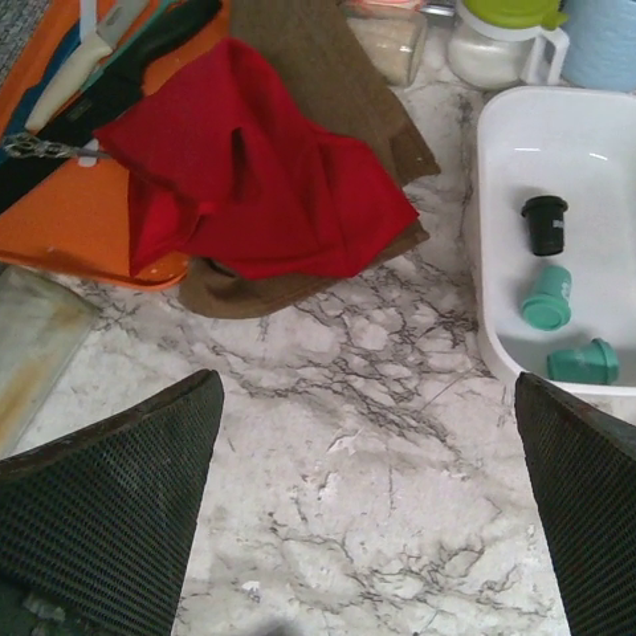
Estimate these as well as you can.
Of the right or left border of the picture, which does the knife at pixel (109, 100) sit nearer to?

left

To get the knife at pixel (109, 100) farther from the gripper, should someone slide it left or right in the camera image?

left

